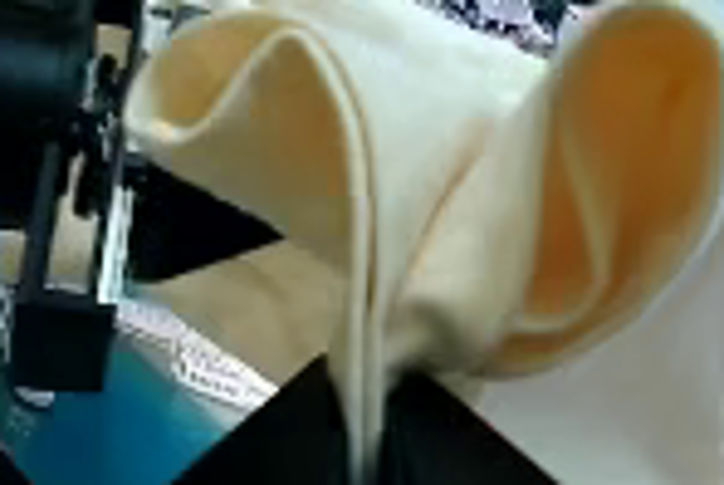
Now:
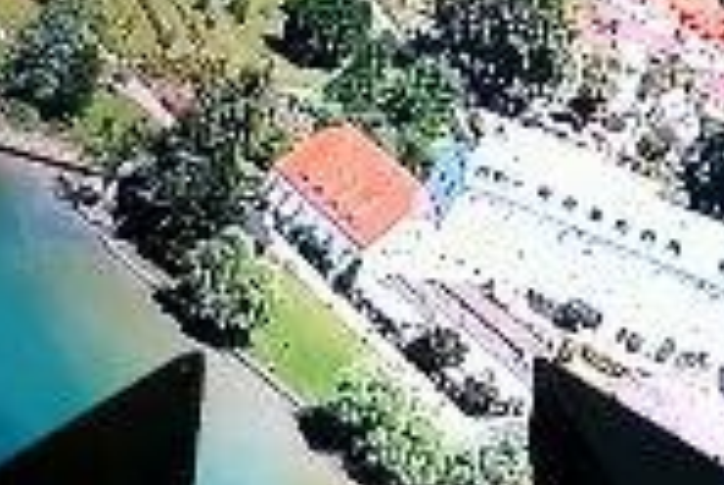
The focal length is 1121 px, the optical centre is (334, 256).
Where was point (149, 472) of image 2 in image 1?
on the gripper
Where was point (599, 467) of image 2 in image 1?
on the gripper
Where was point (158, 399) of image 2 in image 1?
on the gripper
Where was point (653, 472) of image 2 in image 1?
on the gripper
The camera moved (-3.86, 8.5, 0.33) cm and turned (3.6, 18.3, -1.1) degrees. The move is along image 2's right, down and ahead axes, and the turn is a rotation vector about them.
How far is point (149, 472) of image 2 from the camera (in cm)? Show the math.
In image 1: it moves with the camera, so can't triangulate
Depth by eye ≈ 13.4 cm
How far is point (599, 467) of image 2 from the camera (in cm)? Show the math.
In image 1: it moves with the camera, so can't triangulate
Depth by eye ≈ 13.0 cm
